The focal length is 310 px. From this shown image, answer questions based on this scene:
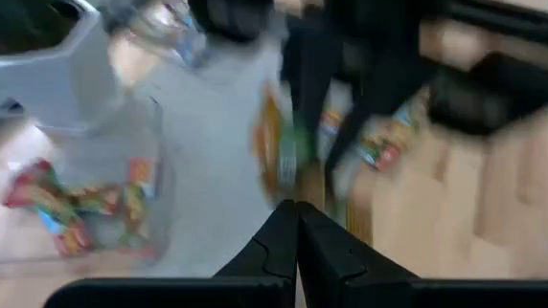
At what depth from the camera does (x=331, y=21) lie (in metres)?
0.168

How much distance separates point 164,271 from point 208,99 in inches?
10.35

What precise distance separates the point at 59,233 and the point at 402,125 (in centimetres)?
46.7

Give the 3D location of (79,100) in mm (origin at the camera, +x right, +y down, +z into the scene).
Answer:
(-242, -66, 383)

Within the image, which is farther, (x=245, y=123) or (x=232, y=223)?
(x=245, y=123)

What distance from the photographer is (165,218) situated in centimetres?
37.6

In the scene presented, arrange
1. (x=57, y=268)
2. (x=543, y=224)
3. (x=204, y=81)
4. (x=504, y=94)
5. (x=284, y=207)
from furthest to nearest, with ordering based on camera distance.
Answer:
(x=204, y=81)
(x=543, y=224)
(x=57, y=268)
(x=504, y=94)
(x=284, y=207)

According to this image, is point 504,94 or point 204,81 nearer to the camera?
point 504,94

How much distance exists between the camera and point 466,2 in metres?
0.636

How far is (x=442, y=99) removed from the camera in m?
0.173

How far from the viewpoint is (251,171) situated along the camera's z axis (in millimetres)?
417

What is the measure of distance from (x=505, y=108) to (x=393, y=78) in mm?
60

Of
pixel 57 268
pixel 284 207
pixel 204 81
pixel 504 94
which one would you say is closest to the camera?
pixel 284 207

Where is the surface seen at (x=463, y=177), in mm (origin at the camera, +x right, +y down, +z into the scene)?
(261, 33, 427)

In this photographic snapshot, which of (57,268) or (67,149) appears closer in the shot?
(57,268)

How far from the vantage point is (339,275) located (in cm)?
6.0

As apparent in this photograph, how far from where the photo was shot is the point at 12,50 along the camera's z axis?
345mm

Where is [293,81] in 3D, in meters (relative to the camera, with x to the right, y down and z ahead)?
(0.011, -0.041, 0.177)

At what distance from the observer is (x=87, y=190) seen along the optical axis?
370 millimetres

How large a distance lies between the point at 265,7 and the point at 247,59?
386 mm

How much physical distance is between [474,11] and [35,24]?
0.728 metres

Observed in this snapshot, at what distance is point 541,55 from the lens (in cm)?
58.3

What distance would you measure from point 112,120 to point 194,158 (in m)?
0.139
